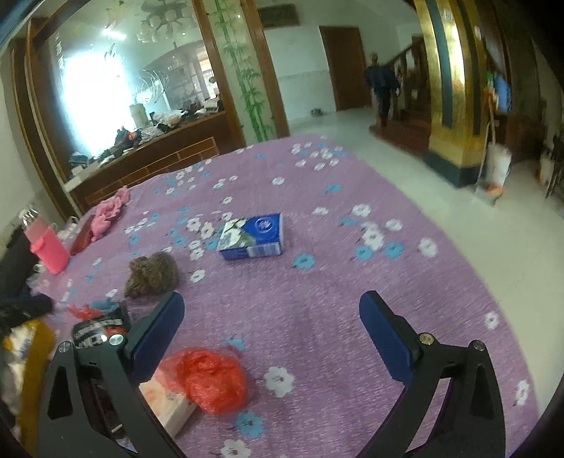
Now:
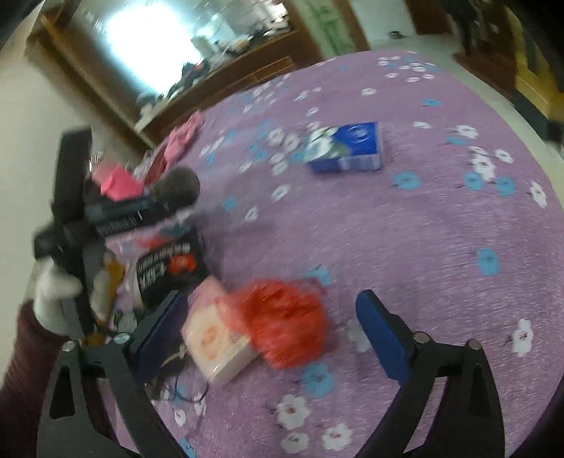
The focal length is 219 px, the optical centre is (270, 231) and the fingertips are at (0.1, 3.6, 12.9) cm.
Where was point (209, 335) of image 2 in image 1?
[149, 396]
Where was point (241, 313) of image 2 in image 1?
[174, 374]
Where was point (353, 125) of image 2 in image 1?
[259, 217]
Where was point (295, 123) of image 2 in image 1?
[211, 212]
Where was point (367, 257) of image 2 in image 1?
[273, 325]
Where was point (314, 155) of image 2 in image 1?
[226, 245]
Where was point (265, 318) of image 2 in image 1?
[195, 376]
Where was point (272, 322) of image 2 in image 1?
[201, 379]
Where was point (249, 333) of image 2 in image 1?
[183, 390]
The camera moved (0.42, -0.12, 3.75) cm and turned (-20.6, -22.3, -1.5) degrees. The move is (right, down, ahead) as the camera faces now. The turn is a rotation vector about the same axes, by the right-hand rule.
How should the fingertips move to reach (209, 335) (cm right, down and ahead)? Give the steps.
Same point in image 1: (149, 396)
Lens distortion: too large to triangulate
Depth ≈ 13.1 cm
Right of the camera ≈ -4.1 cm
Down from the camera ≈ 7.0 cm
From the fingertips = (right, down, depth) - fingertips = (-4.1, 7.0, 13.1) - (0.1, 3.6, 12.9) = (-4.2, 3.4, 0.2) cm
Between the fingers? no
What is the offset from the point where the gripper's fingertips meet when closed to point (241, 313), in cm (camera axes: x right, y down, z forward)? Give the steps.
Same point in image 1: (174, 374)
Lens distortion: too large to triangulate
Depth ≈ 12.6 cm
Right of the camera ≈ -1.8 cm
Down from the camera ≈ 4.9 cm
From the fingertips = (right, down, depth) - fingertips = (-1.8, 4.9, 12.6) - (0.1, 3.6, 12.9) = (-1.9, 1.3, -0.3) cm
Between the fingers? maybe
